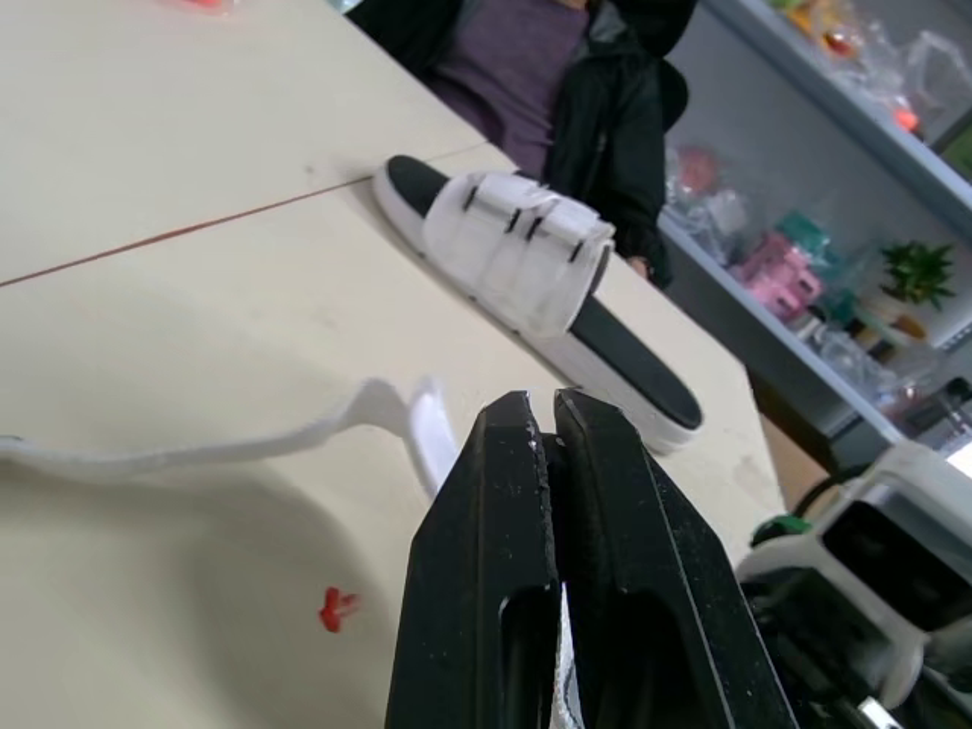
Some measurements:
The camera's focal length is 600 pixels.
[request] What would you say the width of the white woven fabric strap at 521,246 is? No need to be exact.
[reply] about 10 centimetres
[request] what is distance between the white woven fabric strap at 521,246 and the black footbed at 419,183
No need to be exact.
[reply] about 9 centimetres
